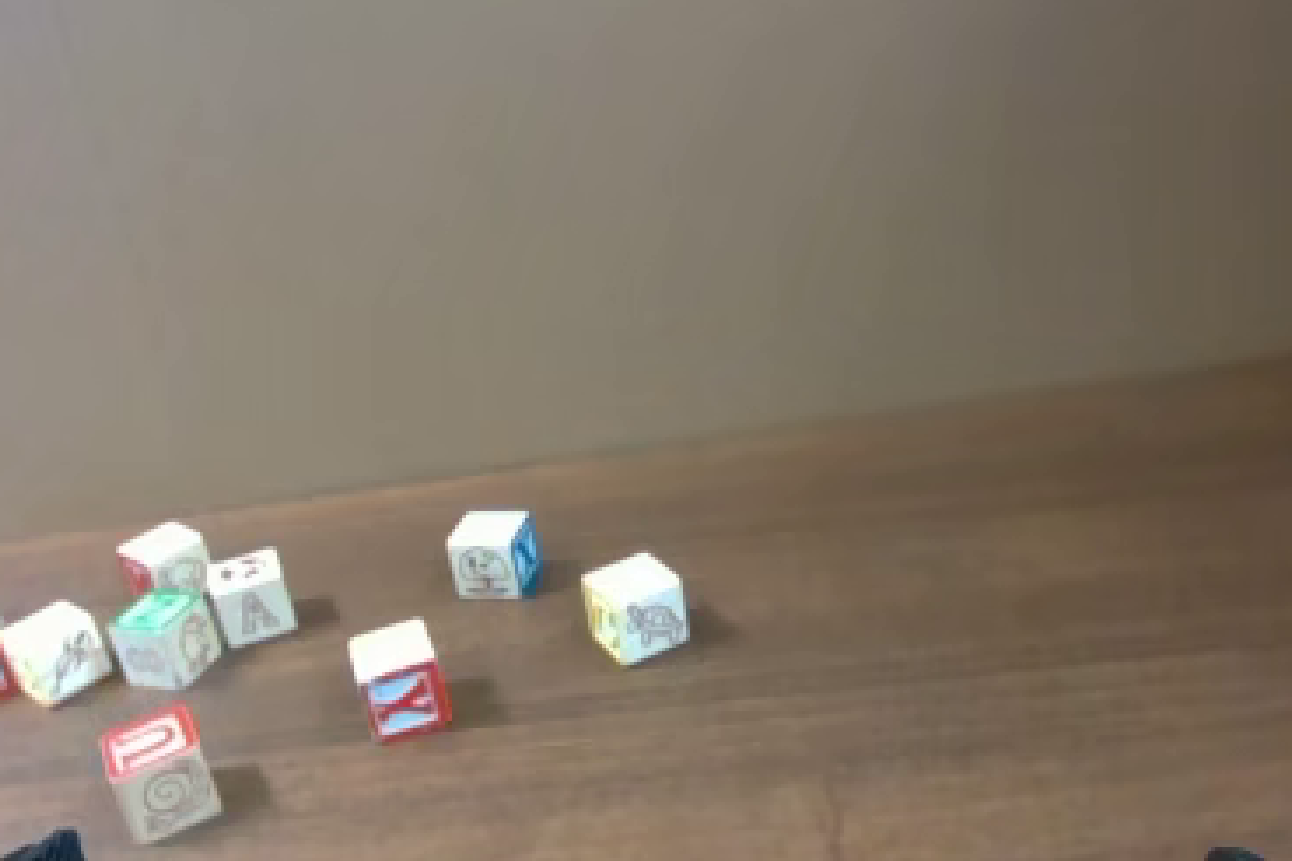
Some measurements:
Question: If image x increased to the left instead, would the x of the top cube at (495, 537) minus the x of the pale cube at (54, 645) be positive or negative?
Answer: Negative.

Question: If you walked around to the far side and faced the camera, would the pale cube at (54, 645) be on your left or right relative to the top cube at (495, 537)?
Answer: Right.

